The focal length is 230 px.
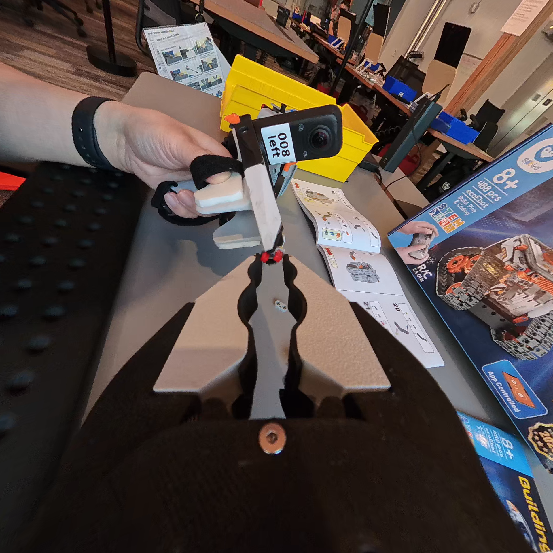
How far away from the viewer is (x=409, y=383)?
6.5cm

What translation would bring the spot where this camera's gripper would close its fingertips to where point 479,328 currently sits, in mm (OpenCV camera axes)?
(245, 76, 125)

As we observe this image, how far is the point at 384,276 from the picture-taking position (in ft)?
1.14

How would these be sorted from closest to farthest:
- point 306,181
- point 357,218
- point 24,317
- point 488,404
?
point 24,317, point 488,404, point 357,218, point 306,181

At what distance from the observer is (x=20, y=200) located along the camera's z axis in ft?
0.66

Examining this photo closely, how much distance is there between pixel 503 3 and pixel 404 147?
673.3cm

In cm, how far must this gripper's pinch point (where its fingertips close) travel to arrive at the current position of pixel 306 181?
36.8

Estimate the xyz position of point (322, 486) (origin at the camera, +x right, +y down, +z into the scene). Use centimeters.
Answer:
(0.9, 3.9, 4.3)

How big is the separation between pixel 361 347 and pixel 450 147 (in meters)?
2.58

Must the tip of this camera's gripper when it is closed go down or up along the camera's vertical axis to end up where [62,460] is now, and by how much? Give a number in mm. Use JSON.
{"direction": "down", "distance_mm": 112}

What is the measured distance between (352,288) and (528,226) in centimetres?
21.2

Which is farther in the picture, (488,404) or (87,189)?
(488,404)

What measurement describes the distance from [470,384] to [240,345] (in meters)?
0.34

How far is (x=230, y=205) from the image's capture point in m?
0.17

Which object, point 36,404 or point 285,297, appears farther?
point 285,297

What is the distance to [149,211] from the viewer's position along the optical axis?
27.1cm

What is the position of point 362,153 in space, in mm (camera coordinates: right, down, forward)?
(175, -250, 473)

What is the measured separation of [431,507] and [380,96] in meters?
3.55

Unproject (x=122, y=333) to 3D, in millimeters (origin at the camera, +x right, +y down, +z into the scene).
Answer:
(-122, 46, 184)

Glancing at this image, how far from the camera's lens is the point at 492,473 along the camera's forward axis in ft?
0.71

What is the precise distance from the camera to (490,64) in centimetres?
246.1

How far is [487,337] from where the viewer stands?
10.65 inches

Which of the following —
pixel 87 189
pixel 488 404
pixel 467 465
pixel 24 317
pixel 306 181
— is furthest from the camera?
pixel 306 181

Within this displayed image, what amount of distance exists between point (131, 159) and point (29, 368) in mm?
181

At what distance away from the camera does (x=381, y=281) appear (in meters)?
0.34

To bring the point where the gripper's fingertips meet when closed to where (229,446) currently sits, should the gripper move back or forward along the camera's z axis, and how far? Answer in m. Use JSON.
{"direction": "back", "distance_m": 0.104}

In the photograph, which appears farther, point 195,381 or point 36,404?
point 36,404
